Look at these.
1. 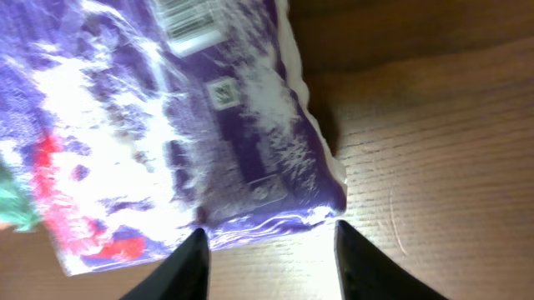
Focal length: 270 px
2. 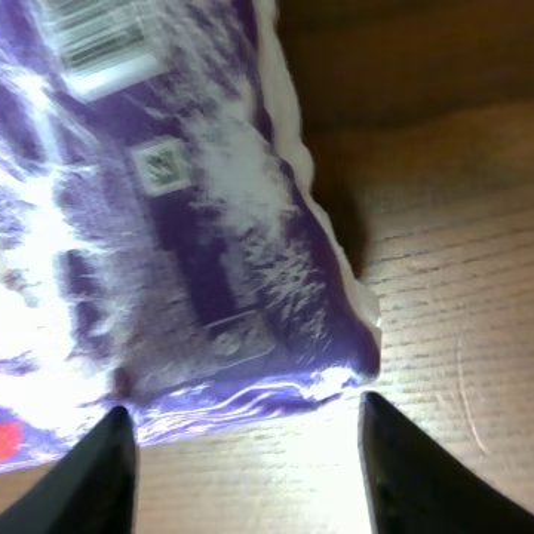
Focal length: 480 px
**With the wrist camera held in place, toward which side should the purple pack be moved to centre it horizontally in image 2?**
Right.

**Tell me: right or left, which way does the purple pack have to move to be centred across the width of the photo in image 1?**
Right.

